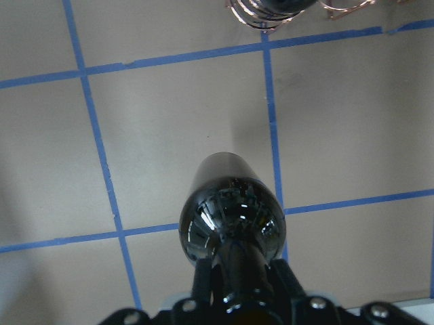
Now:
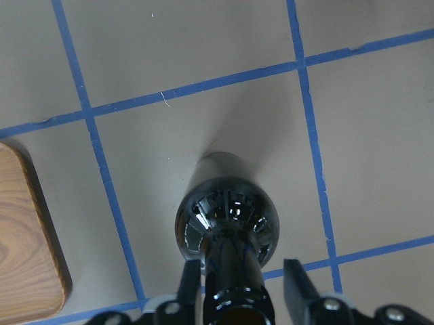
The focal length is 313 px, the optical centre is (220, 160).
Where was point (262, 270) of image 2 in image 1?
[63, 237]
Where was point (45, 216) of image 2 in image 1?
out of view
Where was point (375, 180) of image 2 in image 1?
[150, 172]
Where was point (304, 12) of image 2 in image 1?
[82, 29]
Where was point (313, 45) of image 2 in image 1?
[92, 58]
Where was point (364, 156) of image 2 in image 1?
[140, 153]
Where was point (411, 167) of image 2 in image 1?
[180, 164]
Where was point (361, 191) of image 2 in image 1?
[140, 181]
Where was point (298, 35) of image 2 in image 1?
[78, 48]
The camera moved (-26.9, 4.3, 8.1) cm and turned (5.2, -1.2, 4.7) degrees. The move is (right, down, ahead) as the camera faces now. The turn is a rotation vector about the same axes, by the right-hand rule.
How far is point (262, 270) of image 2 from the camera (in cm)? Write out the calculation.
Same point in image 1: (63, 237)
Lens distortion: small
Corrected for the turn = (63, 237) rotated by (-5.2, 1.2, -4.7) degrees = (75, 280)
Parallax in x = 75 − 262 = -187 px
Pixels from centre = 75 − 220 = -145 px
Depth = (focal length × move right − pixels from centre × move ahead) / parallax = (313 × (-26.9) − (-145) × 8.1) / (-187) = (-8419.7 − (-1174.5)) / (-187) = -7245.2 / (-187) = 38.7 cm
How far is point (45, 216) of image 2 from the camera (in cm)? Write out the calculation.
Same point in image 1: out of view, so can't triangulate
Depth ≈ 36.9 cm
